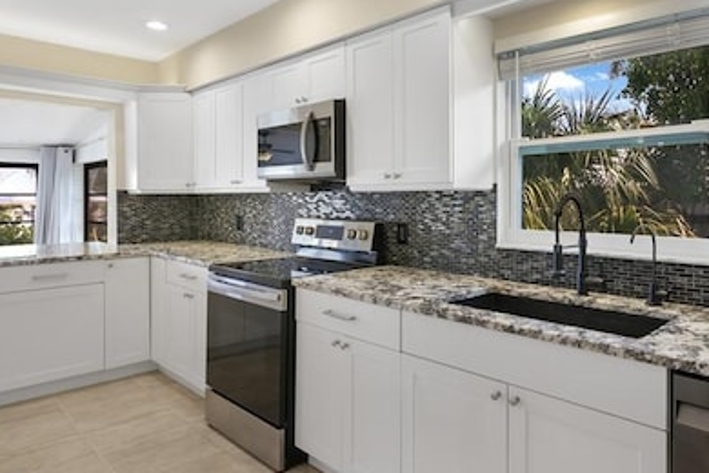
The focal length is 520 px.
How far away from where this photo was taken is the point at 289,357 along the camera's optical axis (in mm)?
2535

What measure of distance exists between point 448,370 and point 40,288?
9.55 ft

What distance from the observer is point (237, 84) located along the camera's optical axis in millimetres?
3775

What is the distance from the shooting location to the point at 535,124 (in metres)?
2.32

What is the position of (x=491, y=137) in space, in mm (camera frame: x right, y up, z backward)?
(662, 475, -2393)

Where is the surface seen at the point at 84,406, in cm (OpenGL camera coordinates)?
(-163, -103, -351)

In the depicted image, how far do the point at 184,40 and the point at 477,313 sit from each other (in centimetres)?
348

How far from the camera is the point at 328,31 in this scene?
283 cm

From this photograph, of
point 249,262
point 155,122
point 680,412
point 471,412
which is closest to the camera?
point 680,412

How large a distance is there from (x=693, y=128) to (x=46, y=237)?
7.64 metres

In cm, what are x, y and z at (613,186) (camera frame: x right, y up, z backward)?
(109, 21, -205)

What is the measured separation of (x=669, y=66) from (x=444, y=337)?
4.46ft

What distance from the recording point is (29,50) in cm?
407

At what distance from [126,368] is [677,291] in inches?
143

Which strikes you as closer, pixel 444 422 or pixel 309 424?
pixel 444 422

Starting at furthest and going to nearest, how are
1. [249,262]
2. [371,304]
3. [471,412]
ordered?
[249,262]
[371,304]
[471,412]

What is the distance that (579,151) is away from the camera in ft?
7.11

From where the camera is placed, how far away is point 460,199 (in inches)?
99.7

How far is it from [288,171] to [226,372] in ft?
3.78

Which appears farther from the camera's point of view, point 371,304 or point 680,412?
point 371,304

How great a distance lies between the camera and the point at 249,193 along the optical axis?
4.17 m

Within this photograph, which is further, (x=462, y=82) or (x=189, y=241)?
(x=189, y=241)

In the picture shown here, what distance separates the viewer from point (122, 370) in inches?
157
